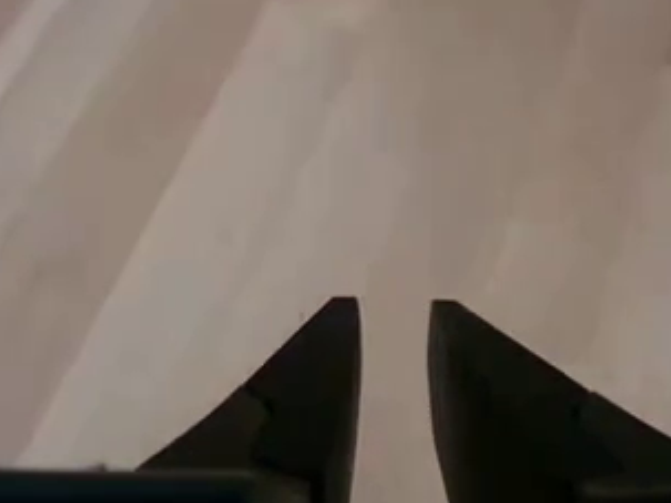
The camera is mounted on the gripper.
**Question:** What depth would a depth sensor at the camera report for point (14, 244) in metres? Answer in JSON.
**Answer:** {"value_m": 0.283}

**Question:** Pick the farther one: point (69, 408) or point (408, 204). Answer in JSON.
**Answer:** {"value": "point (408, 204)"}

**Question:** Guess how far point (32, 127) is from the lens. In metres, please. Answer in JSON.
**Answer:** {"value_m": 0.297}

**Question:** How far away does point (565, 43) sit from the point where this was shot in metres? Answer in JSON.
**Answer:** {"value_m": 0.348}

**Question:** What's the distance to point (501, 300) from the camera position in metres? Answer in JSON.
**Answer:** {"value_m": 0.309}

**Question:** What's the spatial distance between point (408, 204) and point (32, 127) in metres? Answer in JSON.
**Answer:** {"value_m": 0.164}

